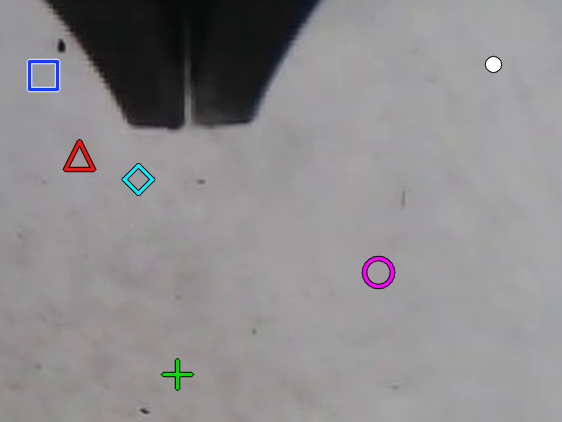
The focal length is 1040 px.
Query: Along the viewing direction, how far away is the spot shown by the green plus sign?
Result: 13.0 inches
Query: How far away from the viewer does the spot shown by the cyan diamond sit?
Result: 11.2 inches
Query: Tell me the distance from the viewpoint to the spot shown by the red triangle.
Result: 11.1 inches
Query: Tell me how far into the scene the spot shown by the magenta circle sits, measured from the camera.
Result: 11.5 inches
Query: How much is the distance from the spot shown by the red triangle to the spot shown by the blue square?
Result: 1.0 inches
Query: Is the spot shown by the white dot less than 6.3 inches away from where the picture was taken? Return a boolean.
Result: false
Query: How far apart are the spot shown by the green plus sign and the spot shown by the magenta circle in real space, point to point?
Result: 3.2 inches
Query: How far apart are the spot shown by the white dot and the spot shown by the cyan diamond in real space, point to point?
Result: 3.8 inches
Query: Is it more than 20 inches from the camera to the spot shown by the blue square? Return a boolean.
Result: false
